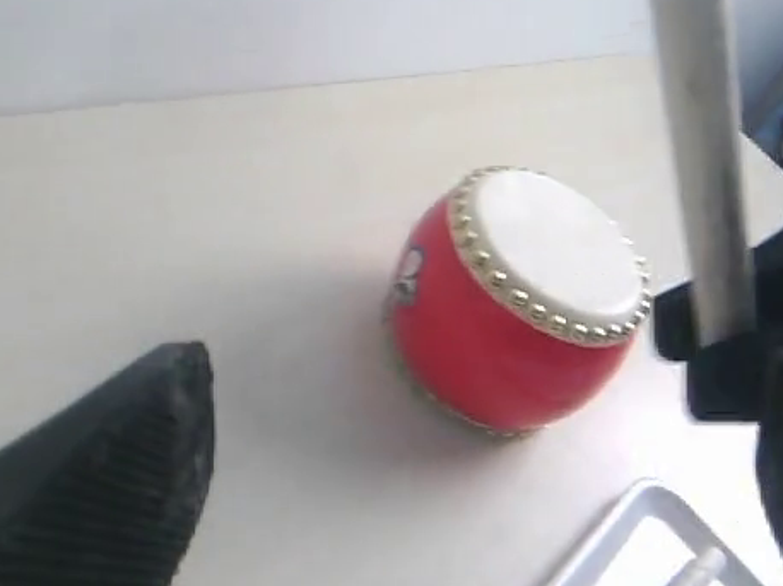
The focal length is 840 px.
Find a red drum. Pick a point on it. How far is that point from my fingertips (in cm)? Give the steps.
Where the fingertips would meet: pixel (500, 406), depth ≈ 12.0 cm
Red drum: pixel (520, 301), depth ≈ 40.8 cm
Forward = object depth - fingertip depth = 40.8 - 12.0 = 28.8 cm
Right of the fingertips ≈ 1.4 cm
Down from the fingertips ≈ 2.6 cm
Distance = sqrt(forward^2 + right^2 + down^2) = sqrt(28.8^2 + 1.4^2 + 2.6^2) = 29.0 cm
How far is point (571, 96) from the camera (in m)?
0.82
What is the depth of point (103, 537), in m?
0.09
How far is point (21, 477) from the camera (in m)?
0.08
